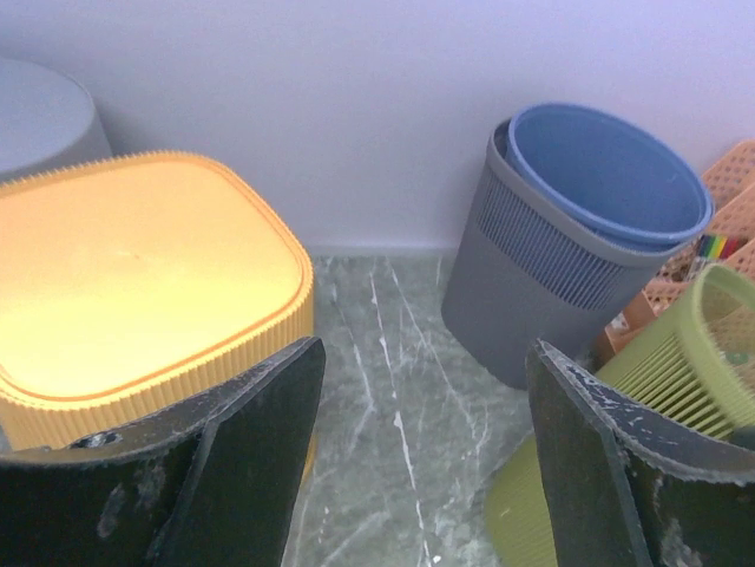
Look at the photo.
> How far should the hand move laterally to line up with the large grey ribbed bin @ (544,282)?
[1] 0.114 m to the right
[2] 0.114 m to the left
1
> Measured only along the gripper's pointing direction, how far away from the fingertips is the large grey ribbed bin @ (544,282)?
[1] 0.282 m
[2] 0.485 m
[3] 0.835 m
1
